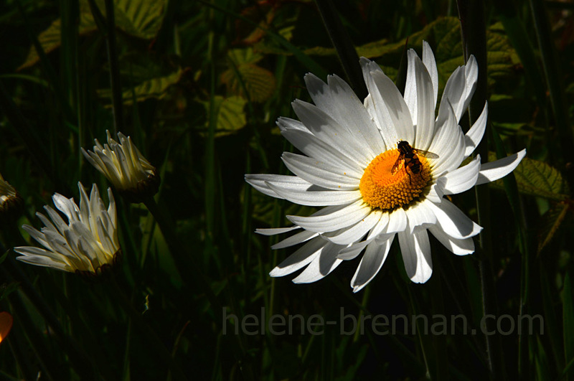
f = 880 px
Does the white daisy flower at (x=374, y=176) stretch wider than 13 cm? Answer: No.
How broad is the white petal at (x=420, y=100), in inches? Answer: That'd be about 0.3 in.
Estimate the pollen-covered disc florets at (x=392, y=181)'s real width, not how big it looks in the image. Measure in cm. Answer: Somewhere near 2.0 cm.
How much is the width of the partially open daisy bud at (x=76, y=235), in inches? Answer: I'd say 1.1 in.
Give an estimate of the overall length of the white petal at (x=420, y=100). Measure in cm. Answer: Roughly 2.8 cm at its longest.
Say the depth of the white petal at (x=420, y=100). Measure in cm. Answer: The white petal at (x=420, y=100) sits about 24.1 cm away.
